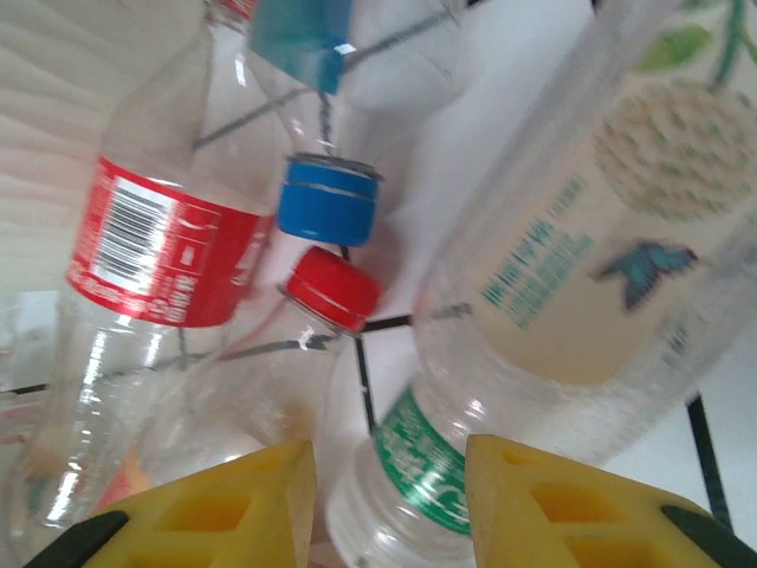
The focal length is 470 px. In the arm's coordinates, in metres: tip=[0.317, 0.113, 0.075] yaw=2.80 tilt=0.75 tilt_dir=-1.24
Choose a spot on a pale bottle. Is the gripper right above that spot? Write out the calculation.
Pale bottle: at (591, 237)
Going straight down, the gripper lands at: (425, 443)
Offset right in the image ≈ 0.039 m
Offset up in the image ≈ 0.043 m
Image right, in the arm's axes = (cos(yaw), sin(yaw)) = (cos(2.80), sin(2.80)) = (-0.942, 0.335)
Image up, in the arm's axes = (-sin(yaw), cos(yaw)) = (-0.335, -0.942)
Move = offset right · image right + offset up · image up = 0.039 · (-0.942, 0.335) + 0.043 · (-0.335, -0.942) = (-0.051, -0.027) m
Goal = tip + move = (0.317, 0.113) + (-0.051, -0.027) = (0.266, 0.086) m
Distance to move = √((-0.051)² + (-0.027)²) = 0.058 m
Lined up (within 0.02 m)? 0.058 ≥ 0.02, so no
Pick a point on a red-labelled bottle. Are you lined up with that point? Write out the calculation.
Red-labelled bottle: at (154, 260)
Going straight down, the gripper lands at: (425, 443)
Offset right in the image ≈ -0.091 m
Offset up in the image ≈ 0.052 m
Image right, in the arm's axes = (cos(yaw), sin(yaw)) = (cos(2.80), sin(2.80)) = (-0.942, 0.335)
Image up, in the arm's axes = (-sin(yaw), cos(yaw)) = (-0.335, -0.942)
Move = offset right · image right + offset up · image up = -0.091 · (-0.942, 0.335) + 0.052 · (-0.335, -0.942) = (0.068, -0.079) m
Goal = tip + move = (0.317, 0.113) + (0.068, -0.079) = (0.385, 0.034) m
Distance to move = √(0.068² + (-0.079)²) = 0.104 m
Lined up (within 0.02 m)? 0.104 ≥ 0.02, so no
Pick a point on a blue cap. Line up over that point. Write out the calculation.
Blue cap: at (329, 201)
Going straight down, the gripper lands at: (425, 443)
Offset right in the image ≈ -0.031 m
Offset up in the image ≈ 0.064 m
Image right, in the arm's axes = (cos(yaw), sin(yaw)) = (cos(2.80), sin(2.80)) = (-0.942, 0.335)
Image up, in the arm's axes = (-sin(yaw), cos(yaw)) = (-0.335, -0.942)
Move = offset right · image right + offset up · image up = -0.031 · (-0.942, 0.335) + 0.064 · (-0.335, -0.942) = (0.008, -0.071) m
Goal = tip + move = (0.317, 0.113) + (0.008, -0.071) = (0.325, 0.042) m
Distance to move = √(0.008² + (-0.071)²) = 0.071 m
Already lined up (within 0.02 m)? 0.071 ≥ 0.02, so no
